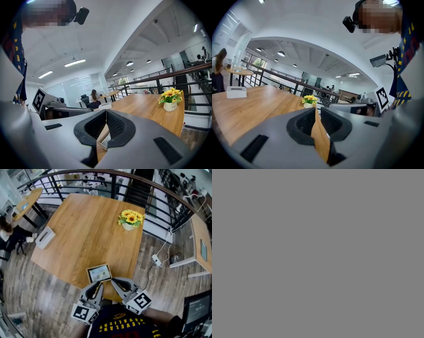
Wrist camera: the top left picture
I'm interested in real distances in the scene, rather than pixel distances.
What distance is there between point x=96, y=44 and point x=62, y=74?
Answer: About 321.3 centimeters apart.
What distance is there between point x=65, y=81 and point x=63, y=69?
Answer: About 89.8 centimeters apart.
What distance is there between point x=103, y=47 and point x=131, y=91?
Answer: About 464.8 centimeters apart.
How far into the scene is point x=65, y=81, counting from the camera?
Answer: Roughly 300.8 centimeters from the viewpoint.
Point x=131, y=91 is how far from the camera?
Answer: Roughly 491.7 centimeters.
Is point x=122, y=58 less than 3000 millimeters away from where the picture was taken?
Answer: No
